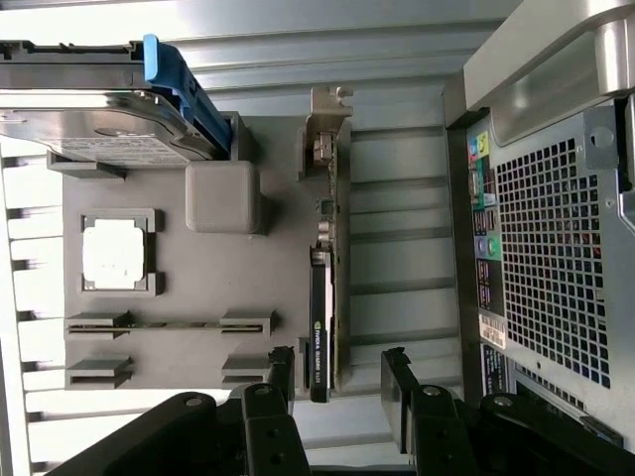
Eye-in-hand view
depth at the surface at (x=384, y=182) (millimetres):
304
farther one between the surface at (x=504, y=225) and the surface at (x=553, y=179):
surface at (x=504, y=225)
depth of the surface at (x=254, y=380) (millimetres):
280
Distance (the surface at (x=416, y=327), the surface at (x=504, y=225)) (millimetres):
105
